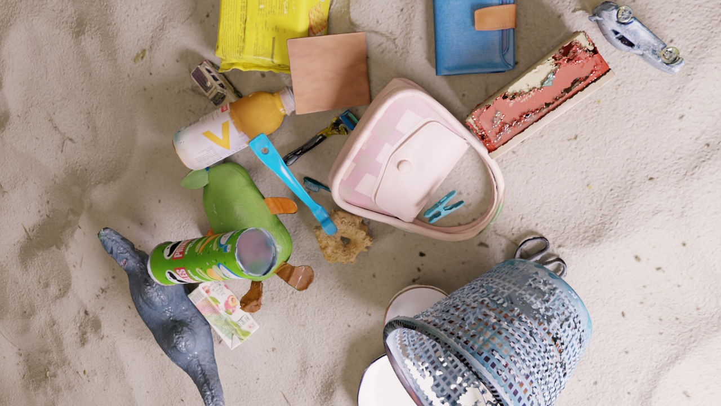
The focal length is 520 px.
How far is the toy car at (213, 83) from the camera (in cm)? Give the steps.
Edge pixels: (197, 65), (230, 102)
True size parallel to the image plane ≈ 7.6 cm
Apparent size = sqrt((230 - 197)^2 + (102 - 65)^2) = 50 px
Depth = focal length * true size / apparent size = 520 * 7.6 / 50 = 79.0 cm
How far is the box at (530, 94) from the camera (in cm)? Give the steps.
Edge pixels: (480, 140), (598, 51)
True size parallel to the image plane ≈ 18.3 cm
Apparent size = sqrt((598 - 480)^2 + (140 - 51)^2) = 148 px
Depth = focal length * true size / apparent size = 520 * 18.3 / 148 = 64.3 cm
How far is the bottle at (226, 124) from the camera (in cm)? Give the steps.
Edge pixels: (177, 156), (293, 95)
True size parallel to the image plane ≈ 19.4 cm
Apparent size = sqrt((293 - 177)^2 + (156 - 95)^2) = 131 px
Depth = focal length * true size / apparent size = 520 * 19.4 / 131 = 77.0 cm
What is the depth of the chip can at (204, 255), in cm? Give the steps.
Edge pixels: (147, 260), (277, 252)
True size parallel to the image plane ≈ 19.2 cm
Apparent size = sqrt((277 - 147)^2 + (260 - 252)^2) = 130 px
Depth = focal length * true size / apparent size = 520 * 19.2 / 130 = 76.8 cm
